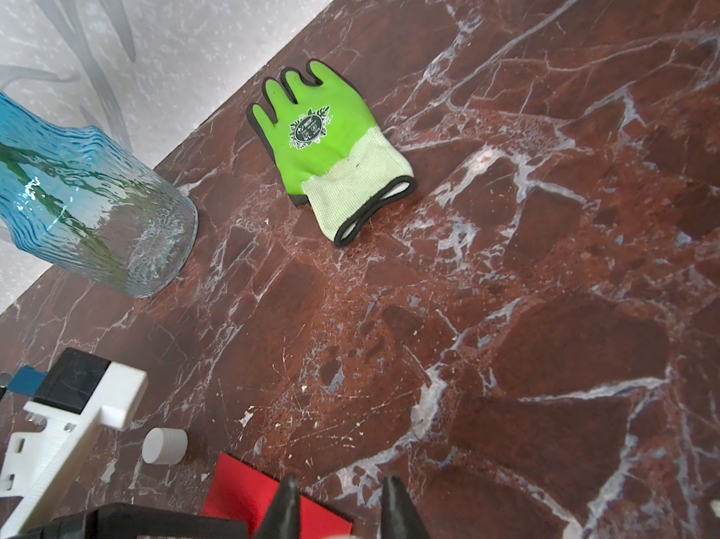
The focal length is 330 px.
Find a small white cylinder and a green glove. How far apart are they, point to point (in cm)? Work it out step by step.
Small white cylinder: pixel (166, 441), depth ~ 25.0 cm
Green glove: pixel (344, 171), depth ~ 27.8 cm
Offset in the image plane ~ 23.9 cm
Depth offset = 27.8 - 25.0 = 2.8 cm
Total distance = sqrt(offset in the image plane**2 + depth offset**2) = sqrt(23.9**2 + 2.8**2) = 24.1 cm
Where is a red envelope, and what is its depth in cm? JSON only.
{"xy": [242, 492], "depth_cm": 22.2}
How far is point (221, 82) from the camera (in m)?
0.461
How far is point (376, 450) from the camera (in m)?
0.194
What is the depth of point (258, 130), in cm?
36.1
